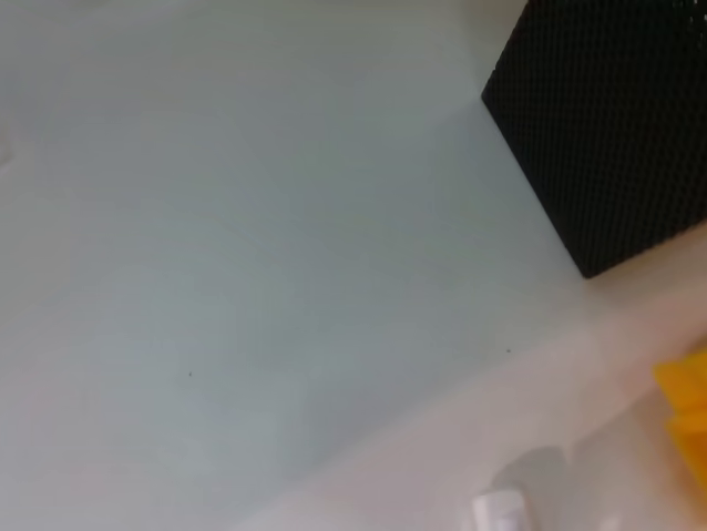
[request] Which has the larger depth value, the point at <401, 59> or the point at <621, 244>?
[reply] point at <401, 59>
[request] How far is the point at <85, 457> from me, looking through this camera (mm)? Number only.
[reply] 196
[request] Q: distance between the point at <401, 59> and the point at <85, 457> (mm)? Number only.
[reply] 159
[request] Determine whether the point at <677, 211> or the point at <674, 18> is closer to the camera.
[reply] point at <674, 18>
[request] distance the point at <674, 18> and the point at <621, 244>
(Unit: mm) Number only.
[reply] 69
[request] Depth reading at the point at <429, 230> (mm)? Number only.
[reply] 215
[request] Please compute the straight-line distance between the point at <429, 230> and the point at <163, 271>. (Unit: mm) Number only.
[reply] 84
